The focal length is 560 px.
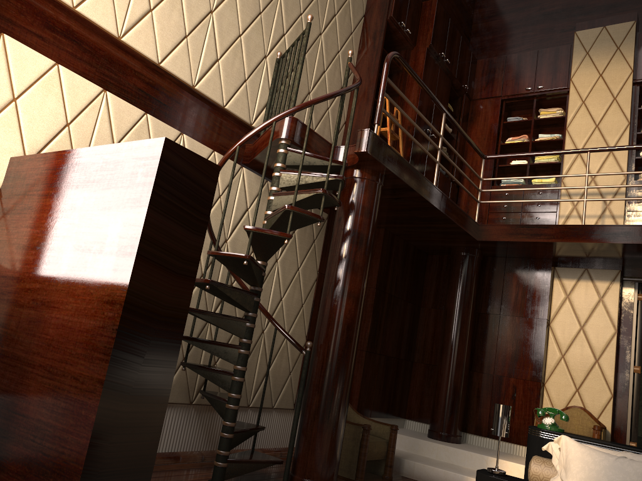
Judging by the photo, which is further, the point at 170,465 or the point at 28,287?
the point at 170,465

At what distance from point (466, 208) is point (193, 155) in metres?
4.69

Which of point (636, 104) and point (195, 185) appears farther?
point (636, 104)

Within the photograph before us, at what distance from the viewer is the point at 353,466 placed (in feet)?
13.5

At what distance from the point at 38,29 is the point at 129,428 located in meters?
2.27

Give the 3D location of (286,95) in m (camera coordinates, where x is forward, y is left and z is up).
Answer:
(4.03, 0.25, 1.05)

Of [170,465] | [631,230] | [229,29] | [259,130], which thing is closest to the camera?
[259,130]

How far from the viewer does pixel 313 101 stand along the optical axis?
3388mm

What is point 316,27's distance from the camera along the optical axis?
4941mm

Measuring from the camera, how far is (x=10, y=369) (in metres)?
2.30

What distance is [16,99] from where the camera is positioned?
2.87 meters

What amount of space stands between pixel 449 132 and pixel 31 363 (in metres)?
5.33

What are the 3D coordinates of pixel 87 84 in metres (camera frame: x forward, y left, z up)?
(3.17, 1.33, 0.89)

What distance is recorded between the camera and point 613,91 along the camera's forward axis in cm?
577

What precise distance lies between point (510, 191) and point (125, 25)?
4.38 m

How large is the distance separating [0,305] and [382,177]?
100 inches

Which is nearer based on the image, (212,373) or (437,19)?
(212,373)

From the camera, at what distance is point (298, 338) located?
15.8 ft

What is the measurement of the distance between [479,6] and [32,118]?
20.7 ft

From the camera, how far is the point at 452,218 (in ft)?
16.0

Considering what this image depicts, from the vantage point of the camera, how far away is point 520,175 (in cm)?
648

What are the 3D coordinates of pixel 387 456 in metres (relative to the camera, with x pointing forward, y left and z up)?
(4.48, -0.54, -1.75)

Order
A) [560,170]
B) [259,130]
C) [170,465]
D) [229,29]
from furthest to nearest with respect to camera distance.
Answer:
1. [560,170]
2. [229,29]
3. [170,465]
4. [259,130]
